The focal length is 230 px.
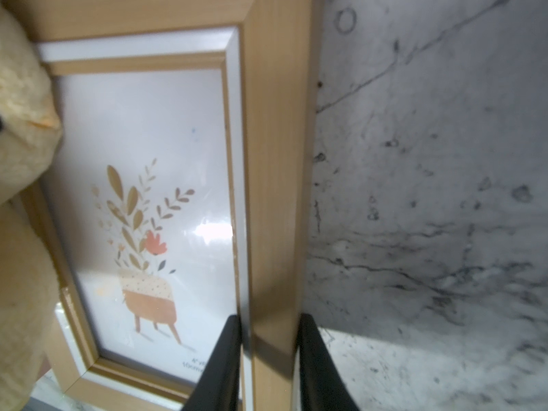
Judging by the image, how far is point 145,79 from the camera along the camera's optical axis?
7.1 centimetres

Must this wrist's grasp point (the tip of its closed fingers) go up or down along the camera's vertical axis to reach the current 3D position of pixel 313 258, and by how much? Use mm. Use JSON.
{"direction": "up", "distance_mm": 31}

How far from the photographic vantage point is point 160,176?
3.21 inches

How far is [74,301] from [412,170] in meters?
0.158

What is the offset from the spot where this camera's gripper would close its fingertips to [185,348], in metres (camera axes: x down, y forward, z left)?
(0.014, 0.014, 0.042)

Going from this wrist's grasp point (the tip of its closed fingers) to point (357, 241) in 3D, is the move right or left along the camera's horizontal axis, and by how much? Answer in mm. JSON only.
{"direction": "right", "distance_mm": 28}

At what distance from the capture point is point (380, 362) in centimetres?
9.4

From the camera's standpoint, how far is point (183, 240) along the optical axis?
0.290ft

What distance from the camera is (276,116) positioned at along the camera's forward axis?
57mm

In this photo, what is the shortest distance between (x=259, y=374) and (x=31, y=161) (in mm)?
110

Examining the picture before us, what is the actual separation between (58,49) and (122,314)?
0.104 m

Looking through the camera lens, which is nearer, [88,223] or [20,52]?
[20,52]

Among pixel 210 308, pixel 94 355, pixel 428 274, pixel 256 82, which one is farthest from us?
pixel 94 355

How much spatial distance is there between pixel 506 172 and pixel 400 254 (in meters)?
0.034

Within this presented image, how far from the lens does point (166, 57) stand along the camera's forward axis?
0.204 ft

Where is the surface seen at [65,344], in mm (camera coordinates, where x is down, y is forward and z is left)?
(68, 121, 110)

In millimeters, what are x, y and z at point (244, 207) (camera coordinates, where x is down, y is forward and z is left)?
(0, 66, 9)

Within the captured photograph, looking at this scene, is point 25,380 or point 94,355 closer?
point 25,380

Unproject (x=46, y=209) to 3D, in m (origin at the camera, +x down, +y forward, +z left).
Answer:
(0.002, 0.103, 0.103)

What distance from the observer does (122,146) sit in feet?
0.265

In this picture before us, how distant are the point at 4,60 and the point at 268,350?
0.381 ft

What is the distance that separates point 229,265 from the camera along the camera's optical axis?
8.7 cm

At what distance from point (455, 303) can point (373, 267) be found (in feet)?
0.090

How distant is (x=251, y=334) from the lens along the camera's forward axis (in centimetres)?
8.2

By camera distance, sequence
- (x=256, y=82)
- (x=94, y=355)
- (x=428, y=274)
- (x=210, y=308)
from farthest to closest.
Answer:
(x=94, y=355), (x=210, y=308), (x=428, y=274), (x=256, y=82)

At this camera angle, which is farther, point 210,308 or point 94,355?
point 94,355

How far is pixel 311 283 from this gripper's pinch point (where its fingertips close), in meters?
0.027
